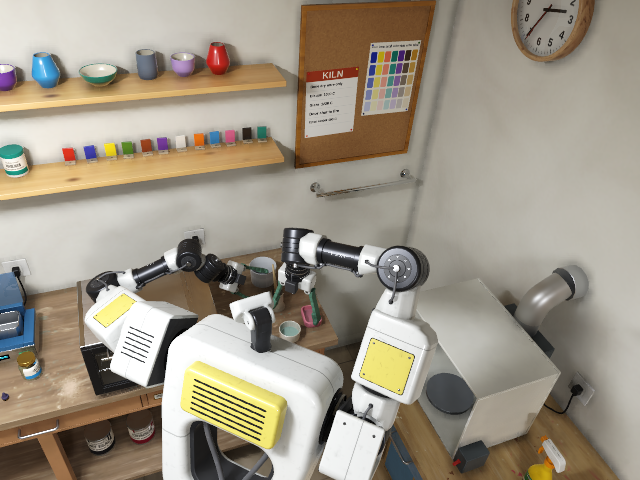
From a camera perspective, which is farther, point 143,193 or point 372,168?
point 372,168

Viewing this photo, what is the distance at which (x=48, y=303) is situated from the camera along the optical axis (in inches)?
85.10

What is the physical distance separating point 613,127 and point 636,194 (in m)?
0.202

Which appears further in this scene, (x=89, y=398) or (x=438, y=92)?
(x=438, y=92)

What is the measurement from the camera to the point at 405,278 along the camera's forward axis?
1.172 meters

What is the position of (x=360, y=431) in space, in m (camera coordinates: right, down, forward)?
(0.087, 0.410, 1.150)

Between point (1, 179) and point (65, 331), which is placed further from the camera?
point (65, 331)

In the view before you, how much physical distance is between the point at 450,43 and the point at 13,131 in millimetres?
1653

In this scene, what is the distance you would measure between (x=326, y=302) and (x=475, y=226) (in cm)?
98.5

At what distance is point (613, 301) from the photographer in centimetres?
163.8

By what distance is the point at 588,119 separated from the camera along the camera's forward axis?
1606 millimetres

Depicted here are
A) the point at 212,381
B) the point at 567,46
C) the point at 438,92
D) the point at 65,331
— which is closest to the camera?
the point at 212,381

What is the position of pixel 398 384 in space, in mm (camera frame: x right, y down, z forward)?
(170, 312, 1160)

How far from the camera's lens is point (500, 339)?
171.9 cm

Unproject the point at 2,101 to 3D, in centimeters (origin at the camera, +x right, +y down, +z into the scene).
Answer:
(-93.5, -40.8, 158.0)

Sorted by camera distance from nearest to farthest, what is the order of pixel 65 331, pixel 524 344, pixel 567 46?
pixel 567 46, pixel 524 344, pixel 65 331

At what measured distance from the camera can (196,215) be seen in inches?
88.52

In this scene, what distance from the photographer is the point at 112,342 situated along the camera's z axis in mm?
1438

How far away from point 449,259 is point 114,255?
146.7 cm

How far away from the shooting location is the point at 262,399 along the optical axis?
3.810 ft

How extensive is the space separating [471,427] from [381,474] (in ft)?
2.874

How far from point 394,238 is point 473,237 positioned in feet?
1.904

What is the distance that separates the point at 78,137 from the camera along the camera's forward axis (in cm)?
187.0
